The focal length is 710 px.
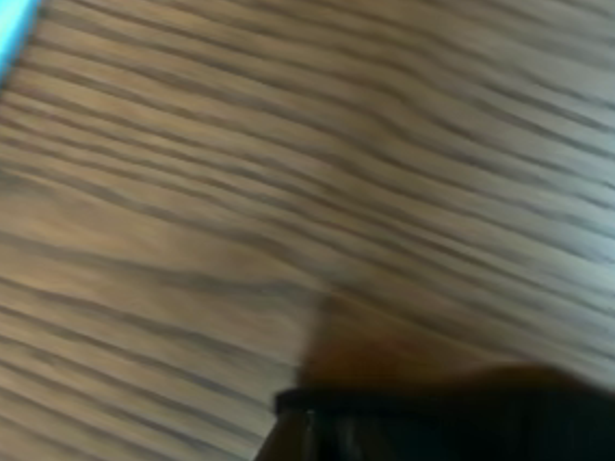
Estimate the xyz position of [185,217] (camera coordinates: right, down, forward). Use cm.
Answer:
(-2.5, -0.3, 14.7)

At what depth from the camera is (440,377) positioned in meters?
0.137

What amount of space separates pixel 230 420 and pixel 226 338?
1.7cm

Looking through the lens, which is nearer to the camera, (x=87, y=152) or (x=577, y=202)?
(x=577, y=202)

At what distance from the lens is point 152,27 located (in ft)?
0.476

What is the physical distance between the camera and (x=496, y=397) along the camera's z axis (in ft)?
0.442

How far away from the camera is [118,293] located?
0.501ft

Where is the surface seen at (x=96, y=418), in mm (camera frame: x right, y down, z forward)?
(-46, 41, 157)

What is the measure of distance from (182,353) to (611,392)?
8.5 cm

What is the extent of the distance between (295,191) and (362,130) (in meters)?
0.018

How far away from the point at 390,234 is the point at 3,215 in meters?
0.086

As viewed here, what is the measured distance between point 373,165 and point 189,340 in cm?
5.3

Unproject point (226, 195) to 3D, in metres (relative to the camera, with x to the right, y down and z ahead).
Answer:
(-0.016, -0.007, 0.145)

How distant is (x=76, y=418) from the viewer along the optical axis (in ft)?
0.518

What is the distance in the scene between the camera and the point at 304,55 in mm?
138

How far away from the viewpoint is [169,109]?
0.146 meters

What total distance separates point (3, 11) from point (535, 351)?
12.6cm

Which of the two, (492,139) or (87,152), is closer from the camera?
(492,139)

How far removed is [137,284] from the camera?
151 millimetres

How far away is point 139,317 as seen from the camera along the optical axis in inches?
5.98
